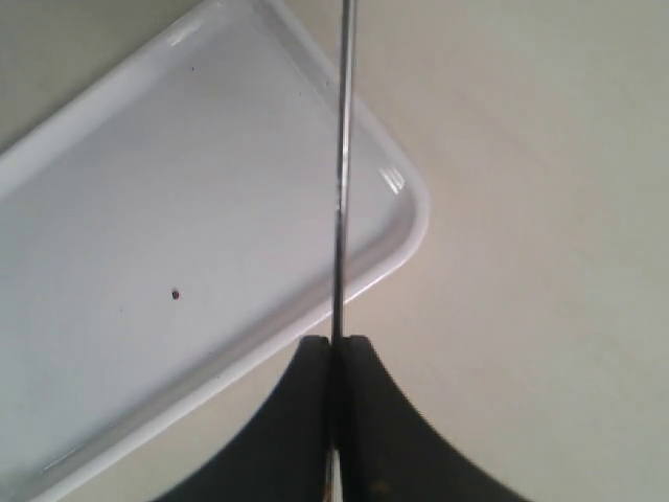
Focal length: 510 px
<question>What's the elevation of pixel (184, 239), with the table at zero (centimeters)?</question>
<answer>0.0</answer>
